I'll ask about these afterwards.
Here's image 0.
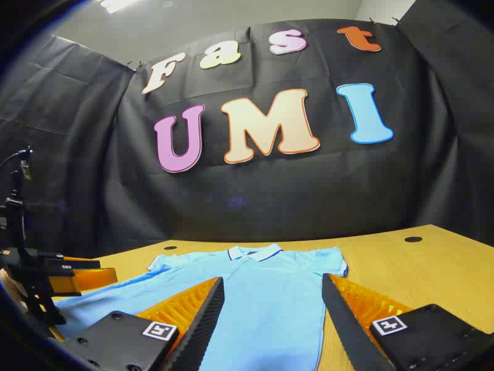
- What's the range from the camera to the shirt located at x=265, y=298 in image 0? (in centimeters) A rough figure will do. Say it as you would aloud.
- twenty-nine centimetres
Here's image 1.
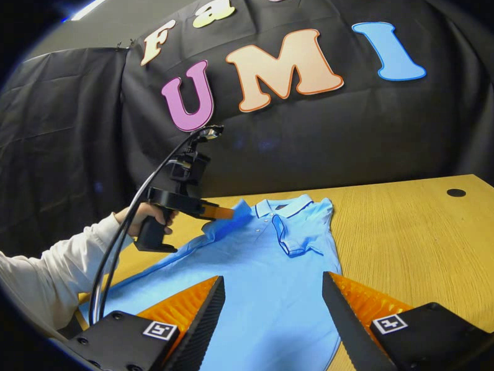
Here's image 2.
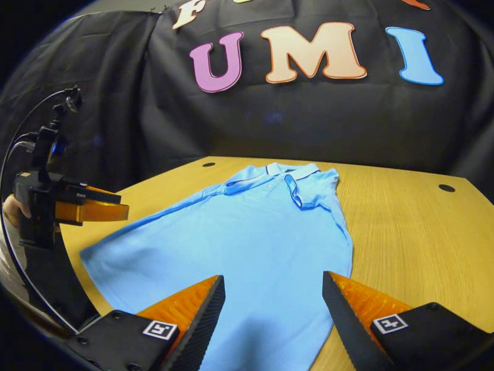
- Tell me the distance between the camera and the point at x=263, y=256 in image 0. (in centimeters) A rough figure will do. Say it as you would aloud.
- fifty-four centimetres
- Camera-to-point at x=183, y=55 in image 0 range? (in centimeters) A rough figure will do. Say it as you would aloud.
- ninety centimetres
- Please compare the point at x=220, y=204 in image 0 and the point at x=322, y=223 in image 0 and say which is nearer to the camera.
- the point at x=322, y=223 in image 0
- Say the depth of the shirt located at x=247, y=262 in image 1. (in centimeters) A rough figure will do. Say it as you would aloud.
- thirty-three centimetres
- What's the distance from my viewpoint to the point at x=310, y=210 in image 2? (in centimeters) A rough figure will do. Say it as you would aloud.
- thirty-six centimetres
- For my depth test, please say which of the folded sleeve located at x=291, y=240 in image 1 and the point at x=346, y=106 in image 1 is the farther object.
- the point at x=346, y=106 in image 1
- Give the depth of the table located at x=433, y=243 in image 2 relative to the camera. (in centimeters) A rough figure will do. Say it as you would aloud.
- nineteen centimetres
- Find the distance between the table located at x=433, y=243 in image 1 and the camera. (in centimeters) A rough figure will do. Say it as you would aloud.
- nineteen centimetres
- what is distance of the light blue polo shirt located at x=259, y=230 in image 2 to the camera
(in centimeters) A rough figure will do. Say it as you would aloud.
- thirty-three centimetres
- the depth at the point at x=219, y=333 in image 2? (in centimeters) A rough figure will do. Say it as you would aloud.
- fifteen centimetres
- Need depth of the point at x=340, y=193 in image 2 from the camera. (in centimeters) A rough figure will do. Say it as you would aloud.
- forty-two centimetres
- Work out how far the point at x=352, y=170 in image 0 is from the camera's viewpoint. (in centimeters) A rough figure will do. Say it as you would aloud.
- sixty-two centimetres
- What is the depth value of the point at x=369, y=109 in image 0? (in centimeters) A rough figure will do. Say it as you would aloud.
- sixty centimetres
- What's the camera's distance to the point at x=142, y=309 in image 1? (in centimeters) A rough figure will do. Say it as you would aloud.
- twenty-three centimetres
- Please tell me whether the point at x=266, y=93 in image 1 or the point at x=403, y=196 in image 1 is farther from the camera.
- the point at x=266, y=93 in image 1
